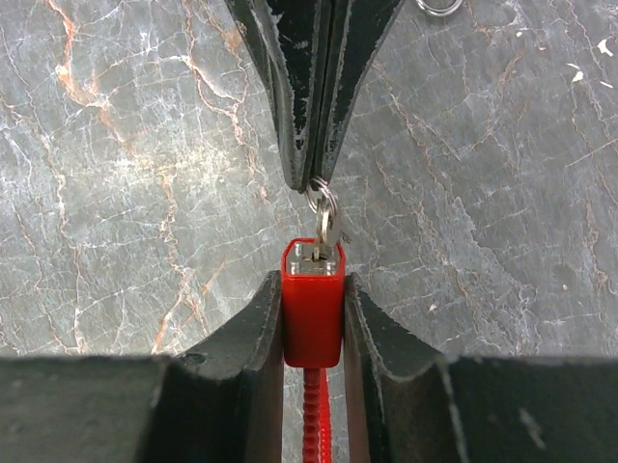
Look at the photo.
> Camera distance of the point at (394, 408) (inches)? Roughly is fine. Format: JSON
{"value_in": 2}
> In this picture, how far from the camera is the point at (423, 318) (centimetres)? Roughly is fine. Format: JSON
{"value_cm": 22}
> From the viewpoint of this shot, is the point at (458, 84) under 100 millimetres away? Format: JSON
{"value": false}
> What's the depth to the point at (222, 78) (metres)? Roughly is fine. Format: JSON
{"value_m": 0.23}
